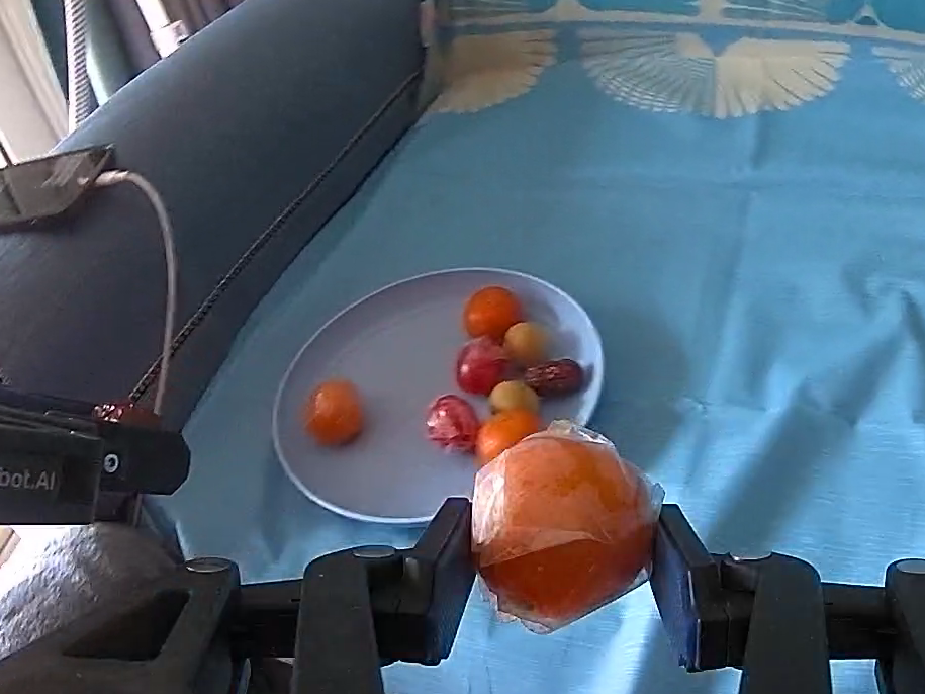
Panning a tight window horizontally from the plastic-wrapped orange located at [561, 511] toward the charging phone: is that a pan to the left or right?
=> left
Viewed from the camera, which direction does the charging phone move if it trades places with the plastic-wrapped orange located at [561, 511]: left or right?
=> right
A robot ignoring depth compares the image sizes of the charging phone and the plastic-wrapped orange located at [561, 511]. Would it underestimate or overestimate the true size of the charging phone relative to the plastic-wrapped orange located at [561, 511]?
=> underestimate
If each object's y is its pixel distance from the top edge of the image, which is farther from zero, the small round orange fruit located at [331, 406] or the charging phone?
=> the small round orange fruit
